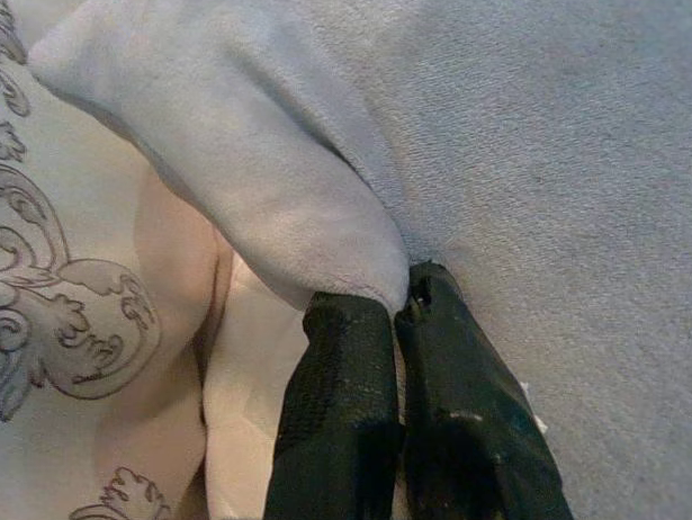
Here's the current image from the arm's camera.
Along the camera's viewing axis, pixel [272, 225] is 8.8 centimetres out.
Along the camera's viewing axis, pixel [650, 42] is 8.3 centimetres out.
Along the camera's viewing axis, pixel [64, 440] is 18.6 centimetres out.
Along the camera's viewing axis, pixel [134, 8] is 11.9 centimetres out.
